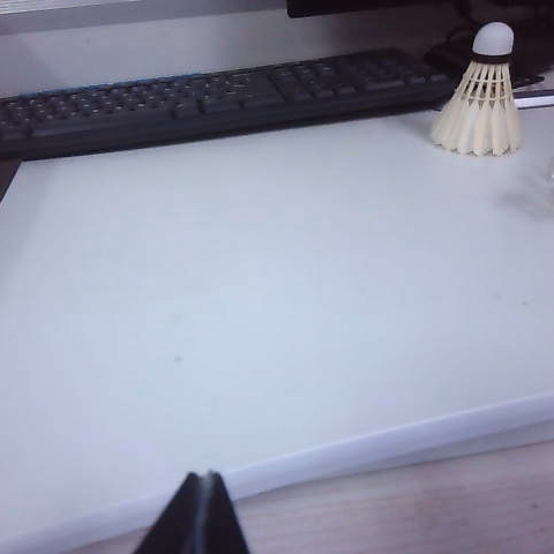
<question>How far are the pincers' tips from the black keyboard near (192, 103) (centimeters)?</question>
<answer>Estimated at 39.9cm.</answer>
